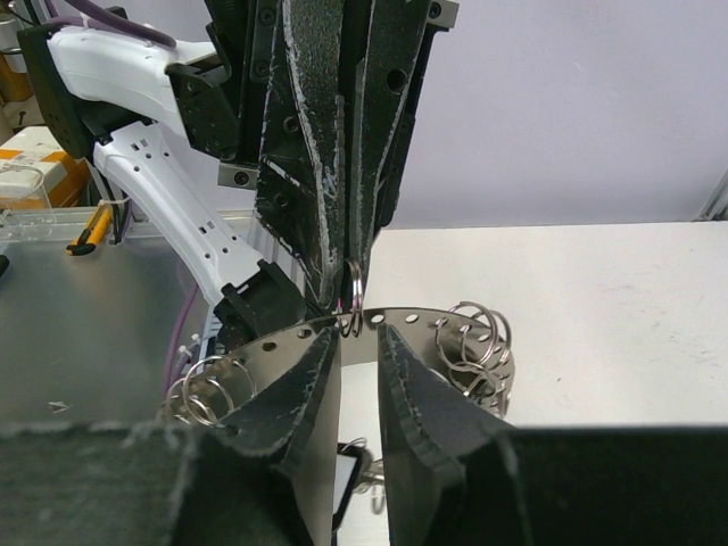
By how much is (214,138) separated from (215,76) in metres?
0.037

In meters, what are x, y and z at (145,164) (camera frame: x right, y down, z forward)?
(-0.209, -0.103, 0.466)

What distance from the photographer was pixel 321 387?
9.7 centimetres

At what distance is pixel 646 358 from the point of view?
0.614 meters

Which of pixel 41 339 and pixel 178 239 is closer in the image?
pixel 178 239

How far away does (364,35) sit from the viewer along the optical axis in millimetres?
174

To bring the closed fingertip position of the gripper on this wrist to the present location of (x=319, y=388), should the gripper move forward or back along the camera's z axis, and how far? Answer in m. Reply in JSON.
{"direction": "back", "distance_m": 0.054}

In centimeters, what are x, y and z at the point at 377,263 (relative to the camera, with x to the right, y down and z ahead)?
(1.9, -1.4, 74.2)

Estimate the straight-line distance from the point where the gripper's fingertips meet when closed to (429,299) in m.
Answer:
0.546

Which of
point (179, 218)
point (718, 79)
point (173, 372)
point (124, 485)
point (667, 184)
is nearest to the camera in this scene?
point (124, 485)

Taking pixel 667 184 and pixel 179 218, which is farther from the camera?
pixel 667 184

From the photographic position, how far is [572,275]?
723mm

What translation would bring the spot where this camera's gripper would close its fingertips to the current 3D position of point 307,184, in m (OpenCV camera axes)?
(-0.018, -0.050, 0.023)

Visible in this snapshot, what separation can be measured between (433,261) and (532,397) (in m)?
0.256

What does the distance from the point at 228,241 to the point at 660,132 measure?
67.8 centimetres

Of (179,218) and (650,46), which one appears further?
(650,46)

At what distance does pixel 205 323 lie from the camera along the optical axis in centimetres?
64.9

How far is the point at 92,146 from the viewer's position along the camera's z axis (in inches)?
18.25

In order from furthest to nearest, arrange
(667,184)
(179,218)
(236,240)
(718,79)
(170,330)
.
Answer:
1. (667,184)
2. (718,79)
3. (170,330)
4. (236,240)
5. (179,218)

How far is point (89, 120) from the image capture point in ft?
1.451

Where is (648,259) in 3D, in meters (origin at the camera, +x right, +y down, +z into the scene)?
(0.436, -0.020, 0.748)

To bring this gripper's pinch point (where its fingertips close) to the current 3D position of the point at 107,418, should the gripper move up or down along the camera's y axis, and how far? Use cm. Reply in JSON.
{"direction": "down", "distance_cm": 14.5}

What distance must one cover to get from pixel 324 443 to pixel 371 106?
0.117 m

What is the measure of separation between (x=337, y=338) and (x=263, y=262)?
0.403 metres

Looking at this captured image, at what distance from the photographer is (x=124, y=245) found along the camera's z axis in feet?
2.505

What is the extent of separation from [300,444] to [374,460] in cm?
48.7

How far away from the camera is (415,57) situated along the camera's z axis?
17.7 cm
